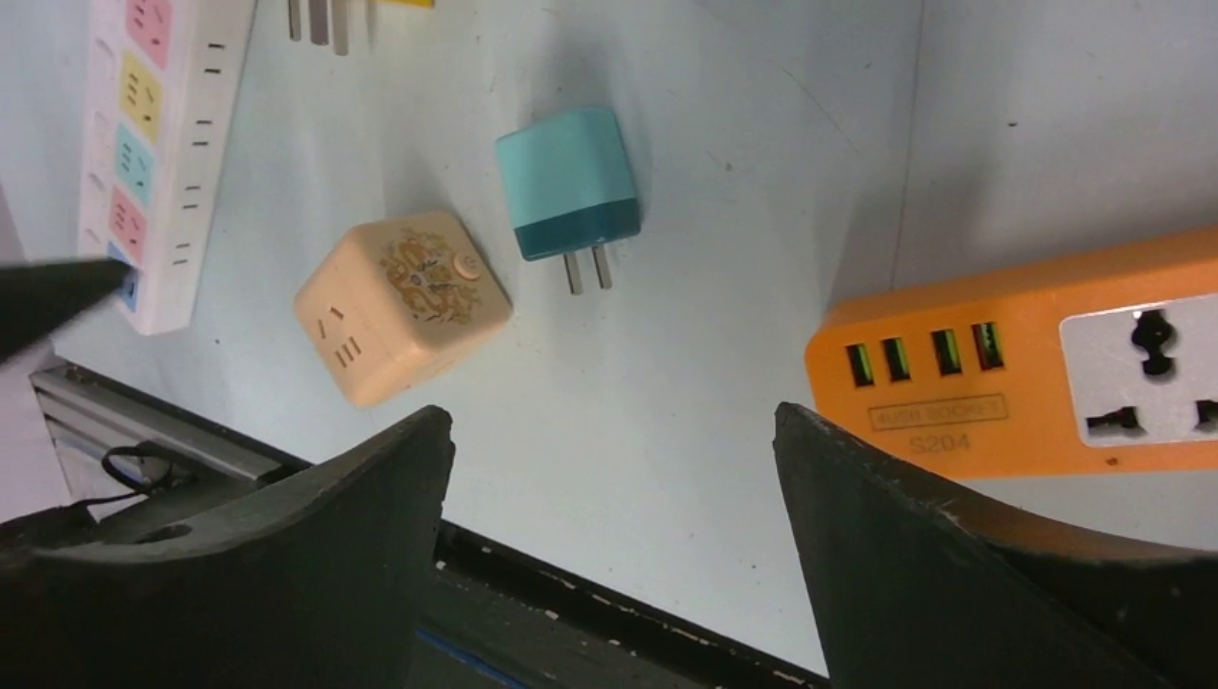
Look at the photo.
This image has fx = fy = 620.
If I put my fingers on the right side of the white power strip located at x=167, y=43, from the camera's view, are they between the white power strip and the small teal cube located at x=565, y=165?
(a) no
(b) yes
Answer: b
If the white power strip were nudged slightly leftward in the image, would it get farther sideways from the small teal cube located at x=565, y=165?
(a) yes
(b) no
Answer: a
